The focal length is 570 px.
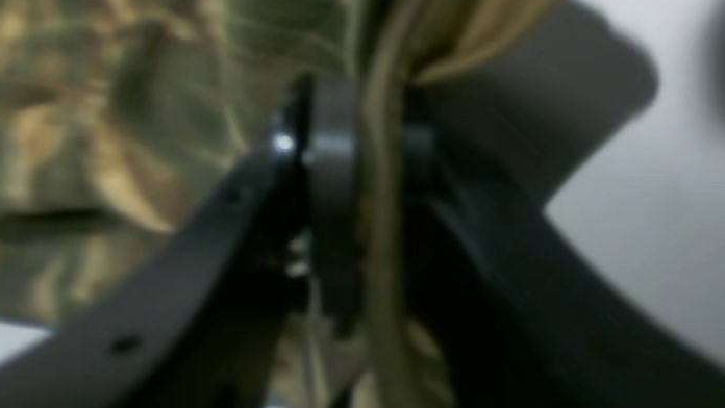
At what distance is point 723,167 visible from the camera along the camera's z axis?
166 mm

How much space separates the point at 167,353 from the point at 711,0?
0.590 feet

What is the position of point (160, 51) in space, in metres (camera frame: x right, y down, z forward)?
(-0.080, -0.061, 0.222)

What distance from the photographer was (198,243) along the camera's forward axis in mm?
76

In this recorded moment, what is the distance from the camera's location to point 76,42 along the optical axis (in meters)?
0.24

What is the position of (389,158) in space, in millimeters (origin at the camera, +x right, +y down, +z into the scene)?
(4, -7, 92)

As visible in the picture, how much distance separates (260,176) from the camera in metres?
0.09

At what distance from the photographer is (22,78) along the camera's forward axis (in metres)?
0.24

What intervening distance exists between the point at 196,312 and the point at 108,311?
1.0 cm

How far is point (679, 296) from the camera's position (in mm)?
171

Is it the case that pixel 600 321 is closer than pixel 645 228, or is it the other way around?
pixel 600 321

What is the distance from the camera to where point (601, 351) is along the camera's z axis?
59mm

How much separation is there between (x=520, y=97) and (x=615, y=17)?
0.124ft

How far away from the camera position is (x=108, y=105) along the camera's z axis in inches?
8.93

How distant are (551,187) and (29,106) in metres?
0.22

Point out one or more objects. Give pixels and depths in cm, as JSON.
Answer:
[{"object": "T-shirt", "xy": [36, 116], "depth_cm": 24.0}]

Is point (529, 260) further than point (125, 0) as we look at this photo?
No
